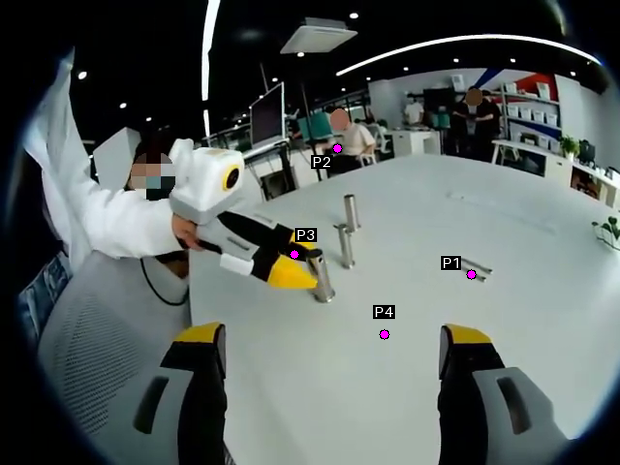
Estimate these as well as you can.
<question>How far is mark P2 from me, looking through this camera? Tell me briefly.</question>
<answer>Estimated at 234.6 centimetres.</answer>
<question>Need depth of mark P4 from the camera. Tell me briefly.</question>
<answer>18.0 centimetres or so.</answer>
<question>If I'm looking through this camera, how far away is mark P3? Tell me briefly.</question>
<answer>23.1 centimetres.</answer>
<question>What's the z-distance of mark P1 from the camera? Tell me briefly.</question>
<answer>Its depth is about 21.2 centimetres.</answer>
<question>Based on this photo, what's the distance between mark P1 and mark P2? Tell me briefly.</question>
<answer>I'd say 241.3 centimetres.</answer>
